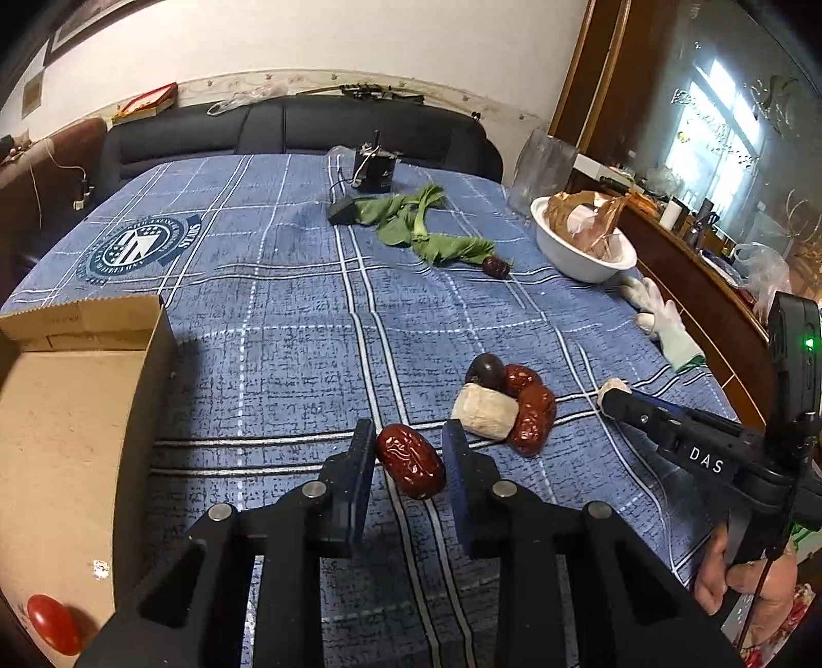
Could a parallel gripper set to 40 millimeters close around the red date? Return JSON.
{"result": true}
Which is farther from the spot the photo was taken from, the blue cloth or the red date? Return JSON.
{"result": "blue cloth"}
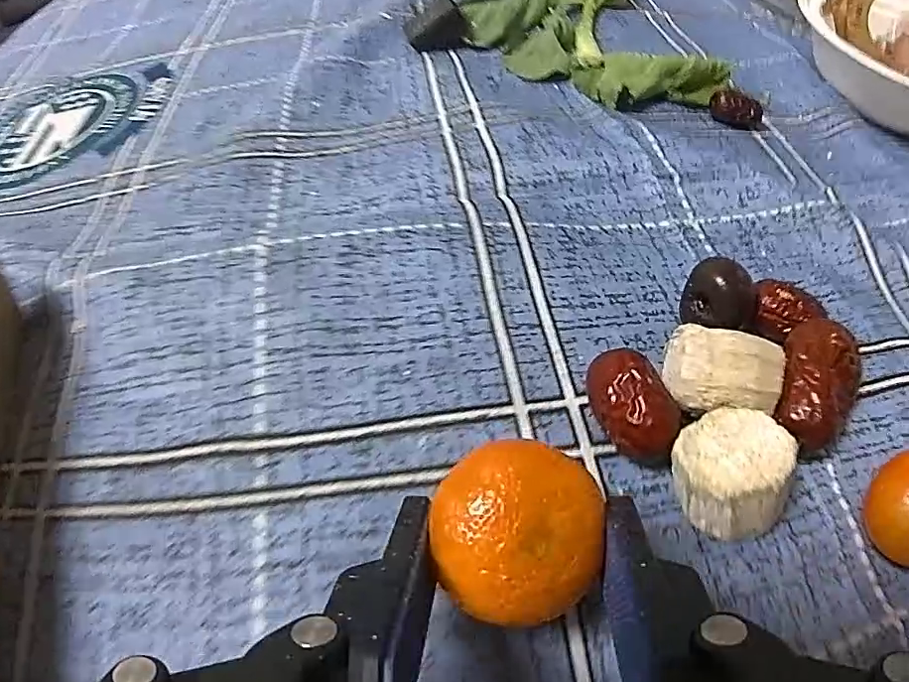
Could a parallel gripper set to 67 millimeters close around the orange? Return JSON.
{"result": true}
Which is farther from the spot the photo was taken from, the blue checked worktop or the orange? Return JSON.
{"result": "blue checked worktop"}
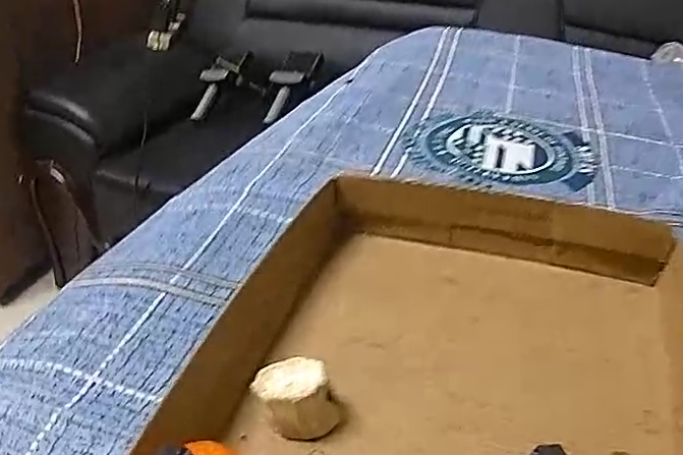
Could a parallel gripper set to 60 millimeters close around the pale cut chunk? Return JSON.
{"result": true}
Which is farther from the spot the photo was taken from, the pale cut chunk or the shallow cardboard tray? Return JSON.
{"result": "shallow cardboard tray"}
